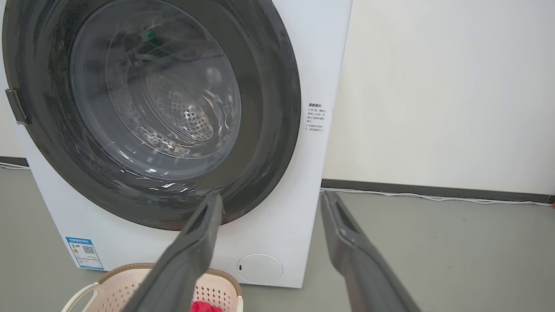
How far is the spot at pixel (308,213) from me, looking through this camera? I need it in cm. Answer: approx. 51.8 cm
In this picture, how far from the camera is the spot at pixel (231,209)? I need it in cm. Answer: approx. 46.9 cm
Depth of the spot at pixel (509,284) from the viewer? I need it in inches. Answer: approx. 25.8 in
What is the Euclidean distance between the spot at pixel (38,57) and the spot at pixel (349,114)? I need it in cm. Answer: approx. 80.4 cm
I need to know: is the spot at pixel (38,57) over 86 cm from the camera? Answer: nope
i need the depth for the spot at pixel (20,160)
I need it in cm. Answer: approx. 101.3 cm
